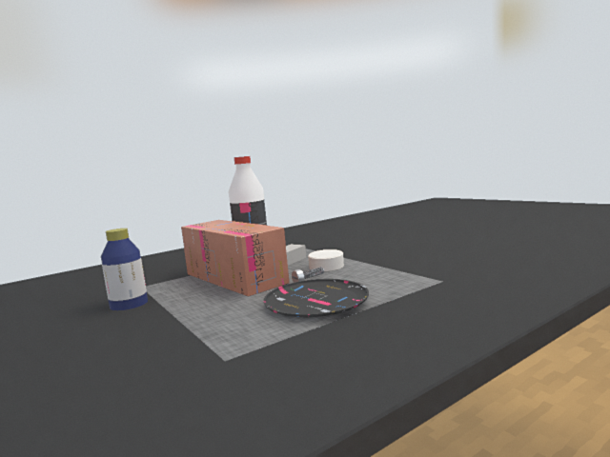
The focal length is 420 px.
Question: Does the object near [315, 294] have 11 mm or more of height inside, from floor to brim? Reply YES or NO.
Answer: NO

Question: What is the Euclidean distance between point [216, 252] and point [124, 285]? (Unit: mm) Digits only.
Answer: 141

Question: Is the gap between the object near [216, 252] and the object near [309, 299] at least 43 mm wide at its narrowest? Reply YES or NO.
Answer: NO

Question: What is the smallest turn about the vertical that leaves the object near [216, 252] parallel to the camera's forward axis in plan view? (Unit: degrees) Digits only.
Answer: 39

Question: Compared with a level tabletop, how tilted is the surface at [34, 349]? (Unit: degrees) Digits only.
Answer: 0

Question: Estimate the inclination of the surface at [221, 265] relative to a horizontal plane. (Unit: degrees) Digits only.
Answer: 90

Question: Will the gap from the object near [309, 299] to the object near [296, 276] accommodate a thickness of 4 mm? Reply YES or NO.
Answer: YES

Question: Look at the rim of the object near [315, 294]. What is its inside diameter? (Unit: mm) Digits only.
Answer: 135

